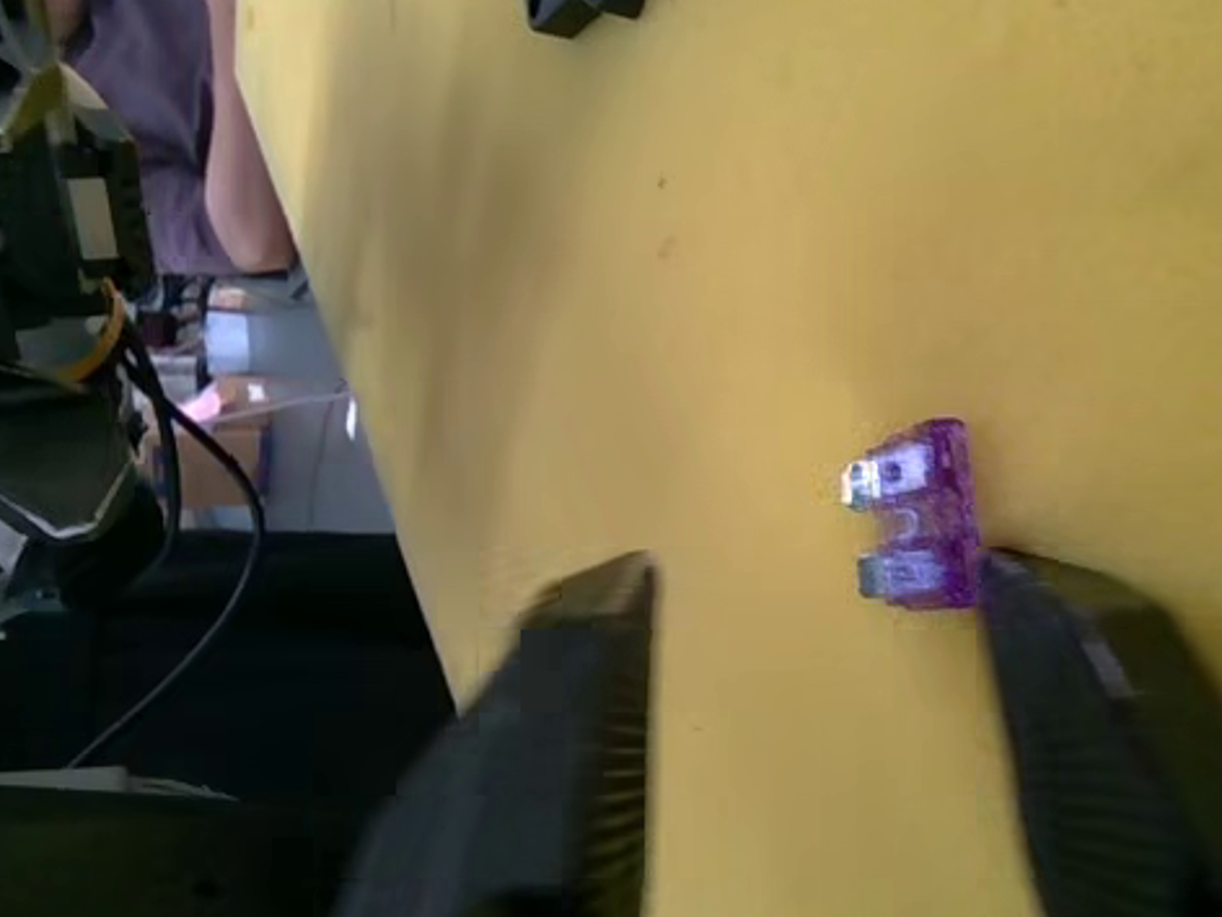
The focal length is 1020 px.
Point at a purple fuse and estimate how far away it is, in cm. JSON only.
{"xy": [915, 480], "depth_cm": 10.1}
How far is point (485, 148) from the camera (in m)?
0.211
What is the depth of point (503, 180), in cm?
20.3
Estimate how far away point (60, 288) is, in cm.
23.1
